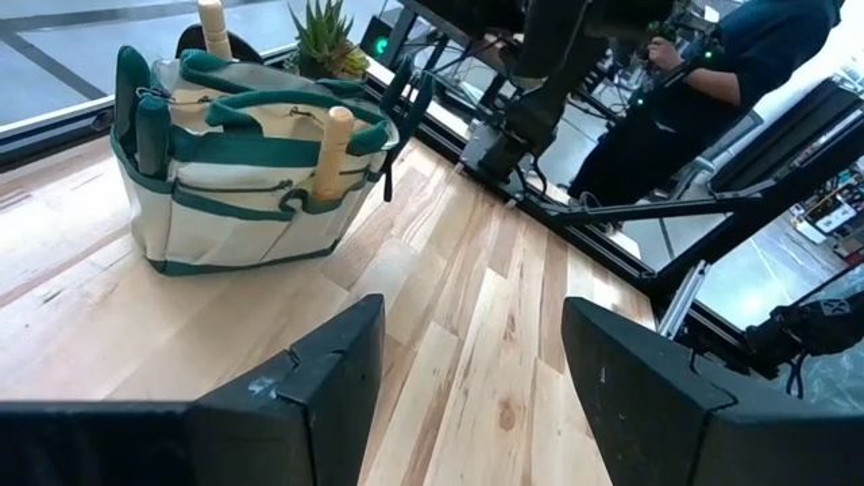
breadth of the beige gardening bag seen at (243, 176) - 18.7 cm
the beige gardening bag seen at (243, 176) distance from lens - 29.5 cm
